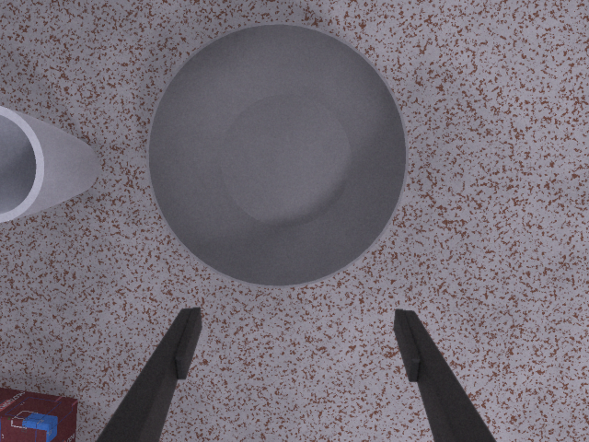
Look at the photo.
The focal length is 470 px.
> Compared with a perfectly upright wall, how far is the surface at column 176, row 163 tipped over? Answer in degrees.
24 degrees.
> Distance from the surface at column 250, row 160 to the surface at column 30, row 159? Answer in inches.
5.3 inches.
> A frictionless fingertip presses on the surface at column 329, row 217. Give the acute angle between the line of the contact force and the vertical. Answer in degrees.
43 degrees.
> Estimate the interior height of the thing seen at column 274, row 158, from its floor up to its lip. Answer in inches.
2.1 inches.
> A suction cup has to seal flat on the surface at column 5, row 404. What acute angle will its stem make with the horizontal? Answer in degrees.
0 degrees.
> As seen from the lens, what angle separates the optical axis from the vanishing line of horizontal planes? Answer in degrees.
82 degrees.
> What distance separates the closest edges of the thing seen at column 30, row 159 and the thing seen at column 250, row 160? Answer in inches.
1.8 inches.
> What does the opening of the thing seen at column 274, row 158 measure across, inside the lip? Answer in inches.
5.2 inches.
